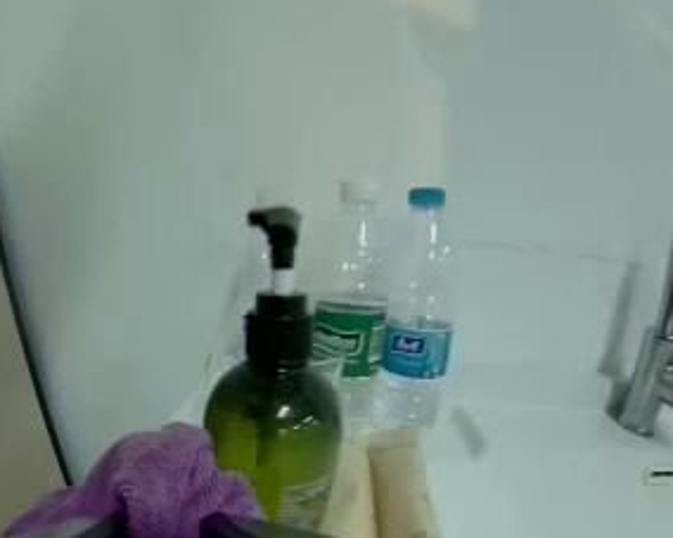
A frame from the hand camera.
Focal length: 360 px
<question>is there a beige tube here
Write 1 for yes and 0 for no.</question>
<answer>1</answer>
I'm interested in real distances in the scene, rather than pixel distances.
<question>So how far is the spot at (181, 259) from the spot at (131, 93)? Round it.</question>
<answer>approx. 0.23 m</answer>
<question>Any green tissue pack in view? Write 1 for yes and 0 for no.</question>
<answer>0</answer>
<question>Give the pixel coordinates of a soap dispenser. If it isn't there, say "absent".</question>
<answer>(276, 423)</answer>
